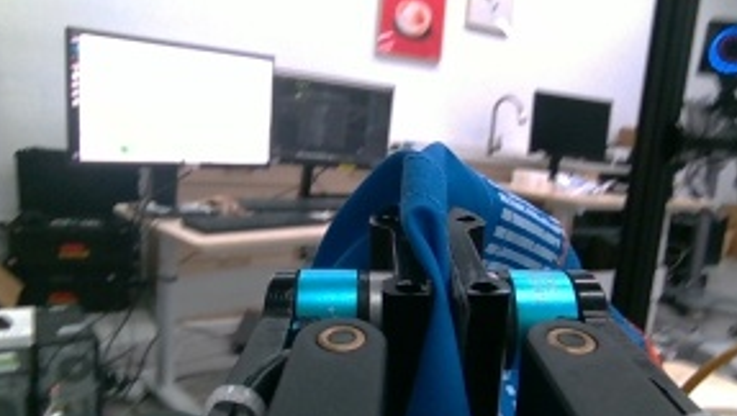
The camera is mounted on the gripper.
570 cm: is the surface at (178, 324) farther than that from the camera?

No.

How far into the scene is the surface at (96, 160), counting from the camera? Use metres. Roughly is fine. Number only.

1.51

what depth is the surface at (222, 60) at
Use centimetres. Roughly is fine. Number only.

170

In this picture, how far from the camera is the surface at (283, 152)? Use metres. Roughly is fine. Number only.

1.96

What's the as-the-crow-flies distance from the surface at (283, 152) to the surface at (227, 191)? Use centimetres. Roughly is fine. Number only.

58

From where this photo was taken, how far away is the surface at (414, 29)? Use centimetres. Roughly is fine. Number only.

353

